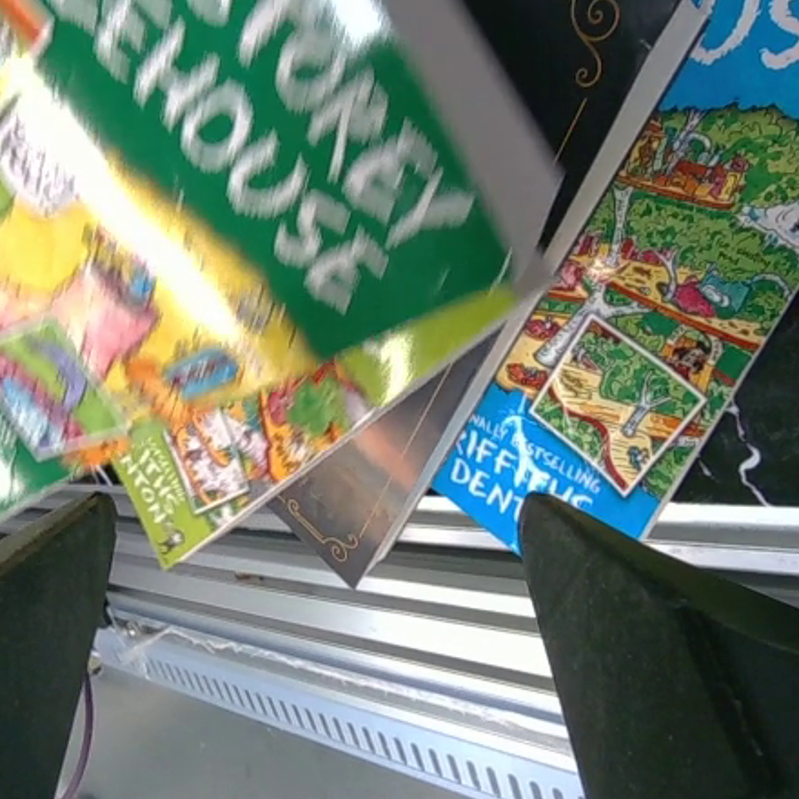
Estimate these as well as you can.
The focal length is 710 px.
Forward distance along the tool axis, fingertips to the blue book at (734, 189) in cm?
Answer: 6.2
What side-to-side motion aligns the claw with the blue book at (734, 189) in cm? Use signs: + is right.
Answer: 9.6
